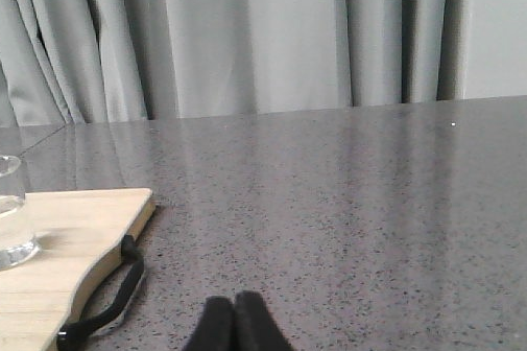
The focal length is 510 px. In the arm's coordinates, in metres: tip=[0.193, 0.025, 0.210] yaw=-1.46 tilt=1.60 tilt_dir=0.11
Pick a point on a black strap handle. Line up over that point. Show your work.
Black strap handle: at (104, 305)
Spot straight below the gripper: below the image
Gap right in the image ≈ -0.088 m
Gap up in the image ≈ 0.162 m
Image right, in the arm's axes = (cos(yaw), sin(yaw)) = (cos(-1.46), sin(-1.46)) = (0.111, -0.994)
Image up, in the arm's axes = (-sin(yaw), cos(yaw)) = (0.994, 0.111)
Move = gap right × image right + gap up × image up = -0.088 × (0.111, -0.994) + 0.162 × (0.994, 0.111) = (0.151, 0.105) m
Target = tip + move = (0.193, 0.025) + (0.151, 0.105) = (0.344, 0.130) m
Distance to move = √(0.151² + 0.105²) = 0.184 m
Lined up to begin with (within 0.02 m)? 0.184 ≥ 0.02, so no
